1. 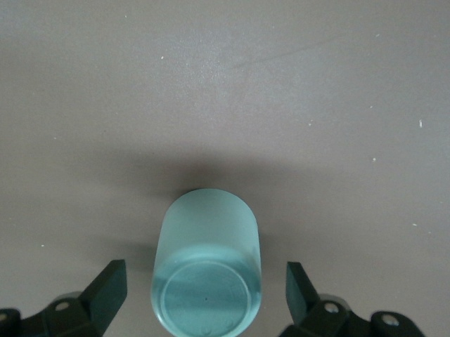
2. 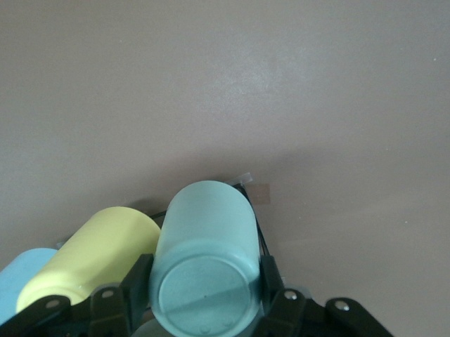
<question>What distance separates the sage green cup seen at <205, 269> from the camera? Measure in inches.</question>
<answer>I'd say 4.8 inches.</answer>
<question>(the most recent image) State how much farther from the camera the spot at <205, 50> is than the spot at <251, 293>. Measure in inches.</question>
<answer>6.0 inches behind.</answer>
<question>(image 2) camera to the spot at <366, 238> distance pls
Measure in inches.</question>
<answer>12.1 inches.</answer>
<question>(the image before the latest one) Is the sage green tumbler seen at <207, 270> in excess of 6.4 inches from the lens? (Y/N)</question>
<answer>N</answer>
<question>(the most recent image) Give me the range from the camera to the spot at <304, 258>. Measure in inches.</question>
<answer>Roughly 12.3 inches.</answer>
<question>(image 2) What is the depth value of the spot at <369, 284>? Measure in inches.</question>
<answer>I'd say 12.5 inches.</answer>
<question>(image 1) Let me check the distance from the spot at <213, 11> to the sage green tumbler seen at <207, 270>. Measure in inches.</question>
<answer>About 6.7 inches apart.</answer>
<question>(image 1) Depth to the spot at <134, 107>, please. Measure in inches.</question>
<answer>Looks like 7.8 inches.</answer>
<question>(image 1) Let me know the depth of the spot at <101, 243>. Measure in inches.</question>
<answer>Its depth is about 8.5 inches.</answer>
